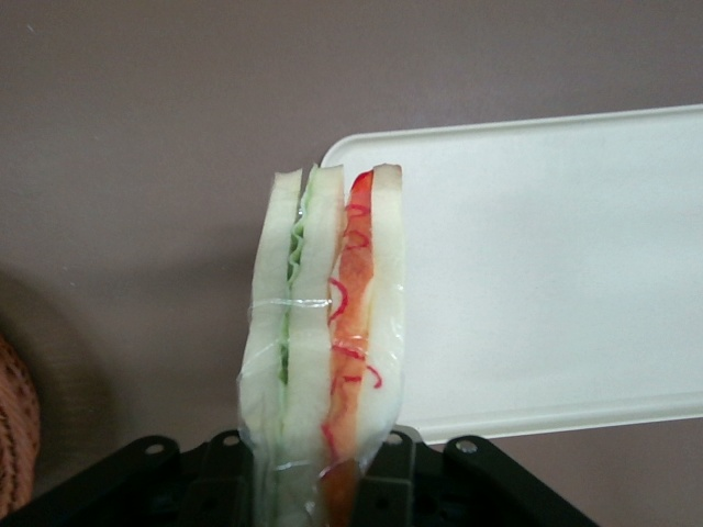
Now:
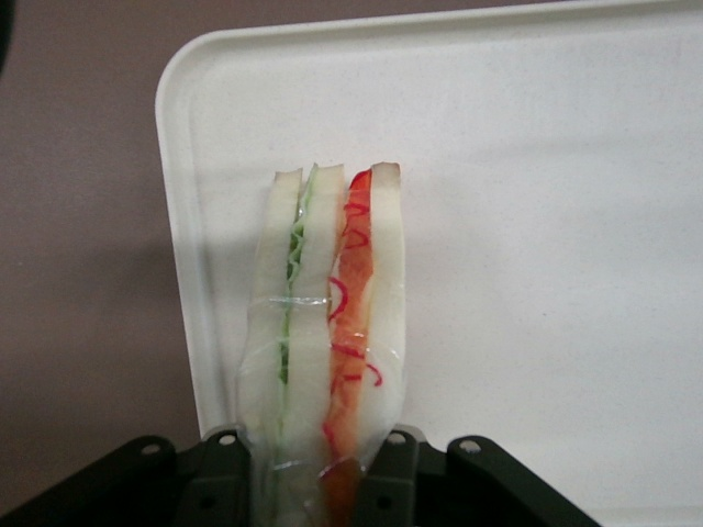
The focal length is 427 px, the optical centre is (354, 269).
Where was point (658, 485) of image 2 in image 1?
[604, 387]
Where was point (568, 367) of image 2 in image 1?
[551, 319]
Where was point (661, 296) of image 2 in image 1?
[602, 276]
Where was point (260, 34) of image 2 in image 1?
[377, 133]
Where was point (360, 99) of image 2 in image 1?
[431, 168]
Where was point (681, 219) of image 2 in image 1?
[611, 231]
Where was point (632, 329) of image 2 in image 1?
[586, 295]
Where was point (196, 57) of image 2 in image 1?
[339, 146]
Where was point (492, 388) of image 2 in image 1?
[508, 333]
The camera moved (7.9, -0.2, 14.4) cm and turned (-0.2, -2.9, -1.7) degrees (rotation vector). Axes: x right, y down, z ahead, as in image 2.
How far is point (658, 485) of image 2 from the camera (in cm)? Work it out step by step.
In image 1: (604, 387)
Lens distortion: small
Without the rotation = (604, 387) rotated by (0.2, 2.9, 1.7) degrees = (630, 397)
Shift in y = 397 − 485 = -88 px
Pixels from centre = 397 − 269 = 128 px
Depth = (focal length × move down − pixels from centre × move ahead) / shift = (427 × (-0.2) − 128 × 14.4) / (-88) = (-85.4 − 1843.2) / (-88) = -1928.6 / (-88) = 21.9 cm
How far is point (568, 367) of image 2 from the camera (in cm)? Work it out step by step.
In image 1: (551, 319)
Lens distortion: small
Without the rotation = (551, 319) rotated by (0.2, 2.9, 1.7) degrees = (576, 325)
Shift in y = 325 − 367 = -42 px
Pixels from centre = 325 − 269 = 56 px
Depth = (focal length × move down − pixels from centre × move ahead) / shift = (427 × (-0.2) − 56 × 14.4) / (-42) = (-85.4 − 806.4) / (-42) = -891.8 / (-42) = 21.2 cm
